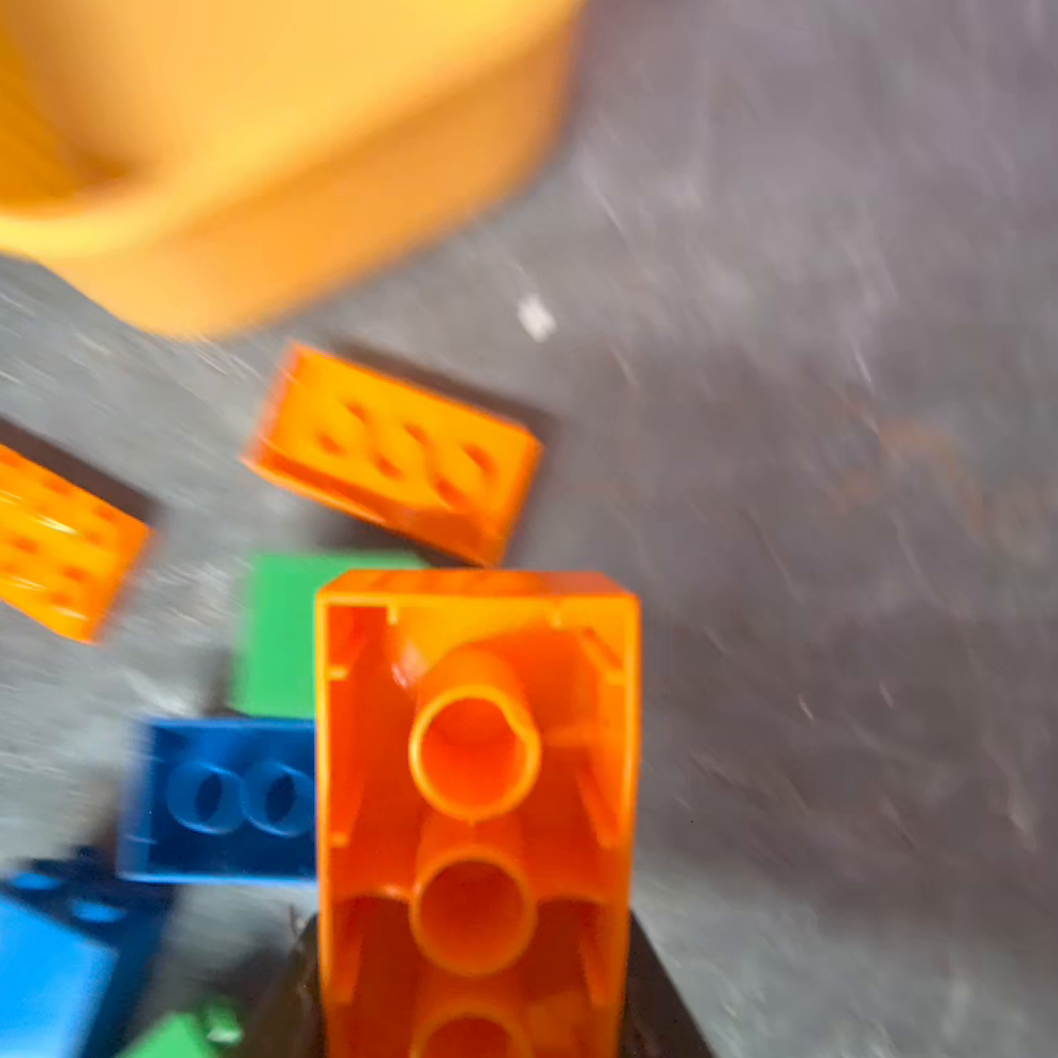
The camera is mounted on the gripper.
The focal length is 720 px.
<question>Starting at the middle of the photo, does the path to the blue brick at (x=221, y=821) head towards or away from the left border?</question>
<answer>towards</answer>
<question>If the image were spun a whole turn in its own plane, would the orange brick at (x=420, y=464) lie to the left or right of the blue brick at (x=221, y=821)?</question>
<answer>right</answer>
